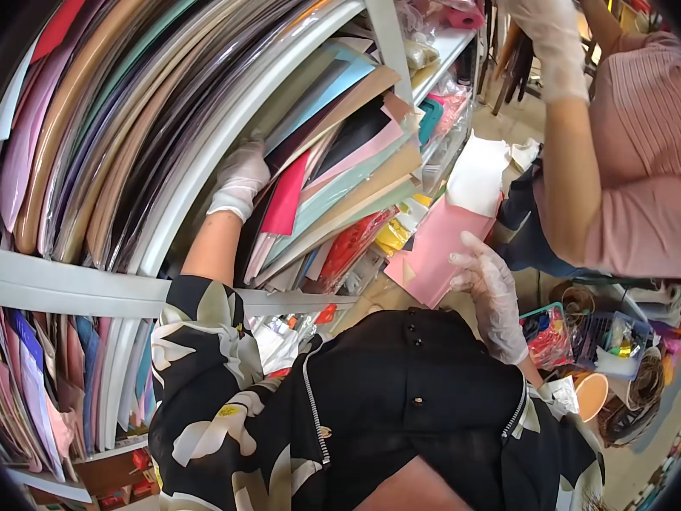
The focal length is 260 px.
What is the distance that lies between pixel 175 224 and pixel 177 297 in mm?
95

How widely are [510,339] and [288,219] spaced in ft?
1.360

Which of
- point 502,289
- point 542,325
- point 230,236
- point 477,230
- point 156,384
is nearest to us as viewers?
point 156,384

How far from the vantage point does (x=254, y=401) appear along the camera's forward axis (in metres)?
0.222

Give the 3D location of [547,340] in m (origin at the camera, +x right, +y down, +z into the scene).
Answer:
(0.929, 0.381, 0.850)

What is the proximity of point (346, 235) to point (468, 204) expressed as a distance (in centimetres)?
70.7

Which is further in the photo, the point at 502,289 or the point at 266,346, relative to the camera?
the point at 266,346

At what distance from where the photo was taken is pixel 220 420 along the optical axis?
17.2cm

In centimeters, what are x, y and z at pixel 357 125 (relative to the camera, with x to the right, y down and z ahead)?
(3.2, -25.0, 45.8)

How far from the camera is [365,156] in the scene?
467 mm

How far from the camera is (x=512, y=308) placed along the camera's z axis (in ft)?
0.954

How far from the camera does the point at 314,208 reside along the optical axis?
48.4 cm

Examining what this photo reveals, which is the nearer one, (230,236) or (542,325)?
(230,236)

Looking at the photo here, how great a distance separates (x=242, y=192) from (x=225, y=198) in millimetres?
27

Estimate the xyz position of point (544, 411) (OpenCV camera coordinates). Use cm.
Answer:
(19.7, 15.1, 15.9)

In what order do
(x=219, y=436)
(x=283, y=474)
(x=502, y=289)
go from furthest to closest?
(x=502, y=289) → (x=219, y=436) → (x=283, y=474)

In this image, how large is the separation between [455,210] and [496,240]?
26.9 cm

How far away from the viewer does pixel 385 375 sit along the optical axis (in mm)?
209

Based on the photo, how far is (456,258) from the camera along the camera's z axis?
13.27 inches

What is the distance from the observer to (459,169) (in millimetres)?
1166

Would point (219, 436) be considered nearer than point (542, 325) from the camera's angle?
Yes

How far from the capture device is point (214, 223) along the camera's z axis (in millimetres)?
317

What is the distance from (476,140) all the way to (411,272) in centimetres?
77.9
